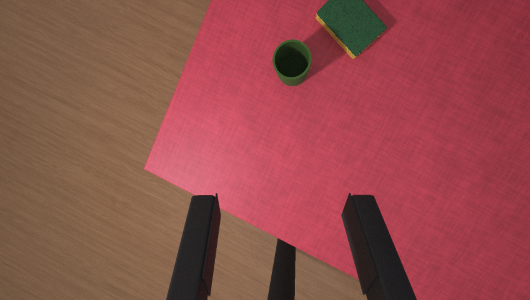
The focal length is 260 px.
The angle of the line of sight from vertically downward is 10 degrees.
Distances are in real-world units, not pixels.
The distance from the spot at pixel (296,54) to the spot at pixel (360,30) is 0.103 meters.
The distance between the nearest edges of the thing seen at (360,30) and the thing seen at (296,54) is 0.055 meters.
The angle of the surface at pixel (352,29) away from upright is 90 degrees.
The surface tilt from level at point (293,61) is 0 degrees.
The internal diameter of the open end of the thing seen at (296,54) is 0.048 meters.
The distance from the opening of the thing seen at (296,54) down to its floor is 0.076 meters.
